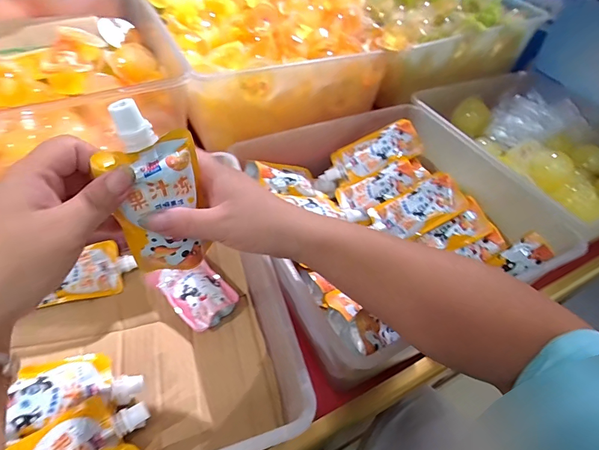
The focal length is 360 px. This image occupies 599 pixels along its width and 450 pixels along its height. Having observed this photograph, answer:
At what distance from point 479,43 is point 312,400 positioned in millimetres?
578

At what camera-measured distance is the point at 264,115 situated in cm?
45.9

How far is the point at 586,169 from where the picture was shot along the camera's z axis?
55.0 cm

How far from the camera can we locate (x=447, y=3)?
56.7cm

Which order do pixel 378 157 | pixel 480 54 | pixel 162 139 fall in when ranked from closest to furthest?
pixel 162 139
pixel 378 157
pixel 480 54

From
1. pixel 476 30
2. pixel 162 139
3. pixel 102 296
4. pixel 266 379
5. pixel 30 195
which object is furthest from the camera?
pixel 476 30

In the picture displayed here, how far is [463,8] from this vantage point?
0.602 m

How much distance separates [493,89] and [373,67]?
268mm

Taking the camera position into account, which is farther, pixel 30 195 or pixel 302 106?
pixel 302 106

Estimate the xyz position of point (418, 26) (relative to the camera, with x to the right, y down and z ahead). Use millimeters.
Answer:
(182, -304, 549)

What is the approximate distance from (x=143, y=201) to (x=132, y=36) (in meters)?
0.447

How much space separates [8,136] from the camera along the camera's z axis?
0.372 meters

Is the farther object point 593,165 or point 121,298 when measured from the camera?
point 593,165

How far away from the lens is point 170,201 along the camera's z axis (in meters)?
0.241

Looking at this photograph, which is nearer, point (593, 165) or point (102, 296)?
point (102, 296)

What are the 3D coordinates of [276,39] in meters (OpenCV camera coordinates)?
(-0.031, -0.251, 0.487)

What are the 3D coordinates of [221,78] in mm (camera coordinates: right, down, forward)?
(-87, -163, 400)

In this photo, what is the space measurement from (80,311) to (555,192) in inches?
24.47

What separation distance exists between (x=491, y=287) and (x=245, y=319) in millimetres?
256

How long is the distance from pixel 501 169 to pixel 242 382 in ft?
1.240

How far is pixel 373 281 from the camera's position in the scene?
263 mm

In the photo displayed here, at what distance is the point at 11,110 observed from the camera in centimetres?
37.6

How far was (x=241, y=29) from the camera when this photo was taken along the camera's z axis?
524 mm
